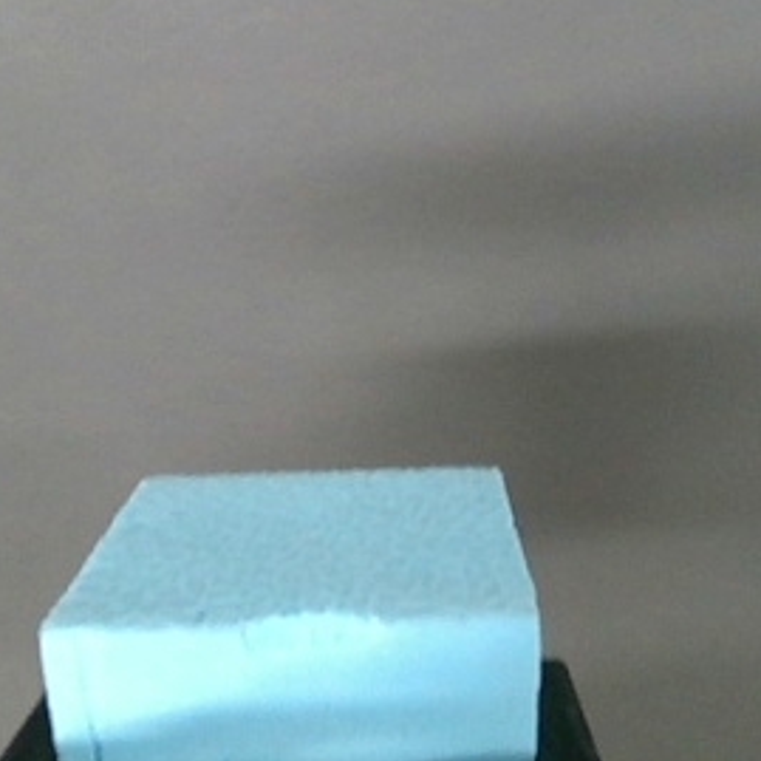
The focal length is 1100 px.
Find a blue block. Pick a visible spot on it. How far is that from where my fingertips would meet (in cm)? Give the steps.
Where the fingertips would meet: pixel (316, 760), depth: about 16.4 cm
Blue block: pixel (292, 660), depth: about 12.0 cm
Ahead = object depth - fingertip depth = 12.0 - 16.4 = -4.4 cm
Right of the fingertips: about 0.0 cm
Down from the fingertips: about -2.8 cm
Total distance = sqrt(ahead^2 + right^2 + down^2) = sqrt((-4.4)^2 + 0.0^2 + (-2.8)^2) = 5.2 cm
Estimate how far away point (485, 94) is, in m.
0.320
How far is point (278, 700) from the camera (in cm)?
12.1
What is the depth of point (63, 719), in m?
0.122
